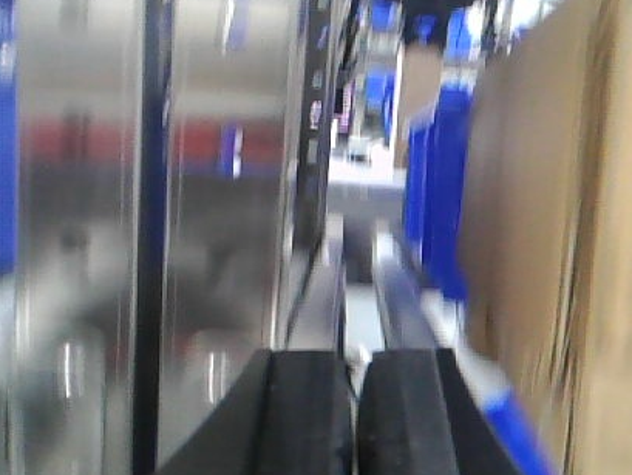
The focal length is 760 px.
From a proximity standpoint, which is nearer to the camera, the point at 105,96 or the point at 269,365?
the point at 269,365

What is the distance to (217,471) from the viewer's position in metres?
0.084

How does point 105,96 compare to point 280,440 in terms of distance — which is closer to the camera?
point 280,440

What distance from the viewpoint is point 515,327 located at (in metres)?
0.349

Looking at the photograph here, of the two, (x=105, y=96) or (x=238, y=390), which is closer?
(x=238, y=390)

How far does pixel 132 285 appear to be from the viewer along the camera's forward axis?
292mm

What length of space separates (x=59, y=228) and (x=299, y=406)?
213 millimetres

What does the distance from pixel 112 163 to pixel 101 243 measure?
0.100 ft

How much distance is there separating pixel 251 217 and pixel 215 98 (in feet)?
0.151

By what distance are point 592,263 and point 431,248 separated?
370 millimetres

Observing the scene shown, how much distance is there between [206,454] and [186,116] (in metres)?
0.206

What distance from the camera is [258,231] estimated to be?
0.288 m

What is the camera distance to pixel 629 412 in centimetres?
28.9

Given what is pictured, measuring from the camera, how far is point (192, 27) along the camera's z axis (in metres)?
0.271

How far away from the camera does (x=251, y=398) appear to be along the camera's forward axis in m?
0.098

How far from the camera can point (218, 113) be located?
0.279m

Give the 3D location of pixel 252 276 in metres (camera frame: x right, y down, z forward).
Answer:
(-0.024, 0.014, 0.291)

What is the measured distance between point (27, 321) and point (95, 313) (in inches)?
0.97

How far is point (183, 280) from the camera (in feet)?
0.959

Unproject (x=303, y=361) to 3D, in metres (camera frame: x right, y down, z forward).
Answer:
(-0.002, 0.016, 0.103)

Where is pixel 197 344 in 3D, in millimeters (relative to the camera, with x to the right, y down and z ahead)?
(-45, 40, 296)
